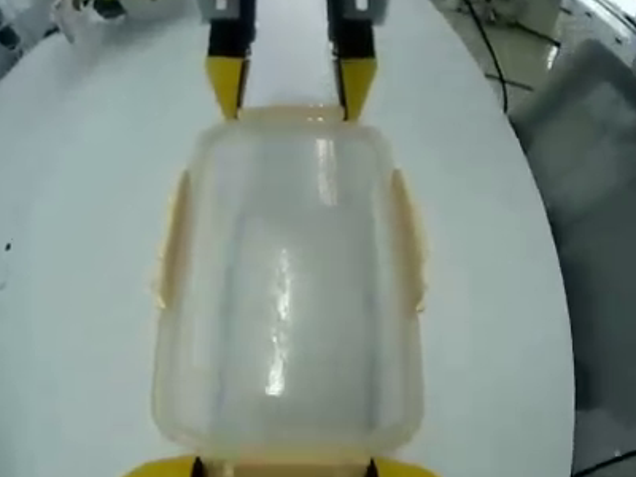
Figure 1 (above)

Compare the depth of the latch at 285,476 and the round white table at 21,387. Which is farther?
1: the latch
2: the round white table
2
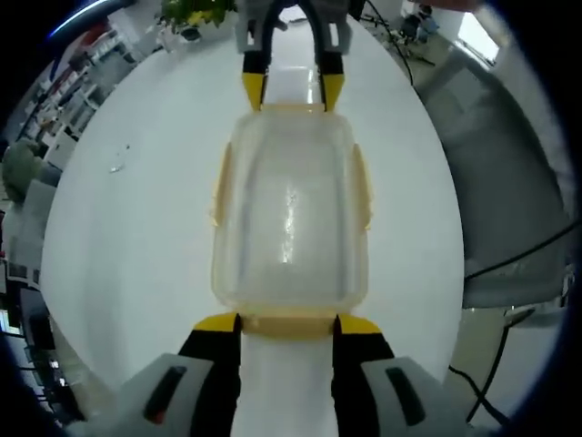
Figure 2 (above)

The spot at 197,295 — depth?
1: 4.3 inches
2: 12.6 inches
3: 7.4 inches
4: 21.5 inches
3
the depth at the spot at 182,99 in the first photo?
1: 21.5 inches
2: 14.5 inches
2
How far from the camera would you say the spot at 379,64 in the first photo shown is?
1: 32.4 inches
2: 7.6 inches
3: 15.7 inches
3
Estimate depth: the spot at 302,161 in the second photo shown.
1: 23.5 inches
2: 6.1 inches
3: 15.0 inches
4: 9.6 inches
2
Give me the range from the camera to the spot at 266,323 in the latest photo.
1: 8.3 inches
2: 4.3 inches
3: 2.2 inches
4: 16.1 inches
2
